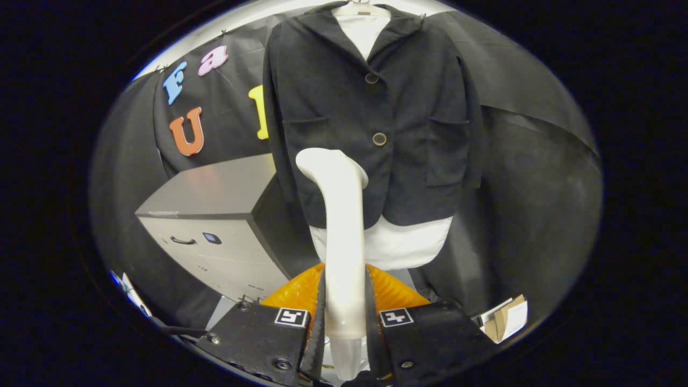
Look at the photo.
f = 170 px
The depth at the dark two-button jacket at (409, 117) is twenty-four centimetres.
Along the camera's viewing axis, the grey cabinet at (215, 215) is twenty-four centimetres out.
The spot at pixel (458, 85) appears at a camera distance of twenty centimetres.
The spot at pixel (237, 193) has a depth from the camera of thirty-one centimetres.
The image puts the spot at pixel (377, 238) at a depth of thirty-six centimetres.
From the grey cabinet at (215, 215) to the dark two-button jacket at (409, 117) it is thirty-eight centimetres.
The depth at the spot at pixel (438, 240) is thirty-eight centimetres.
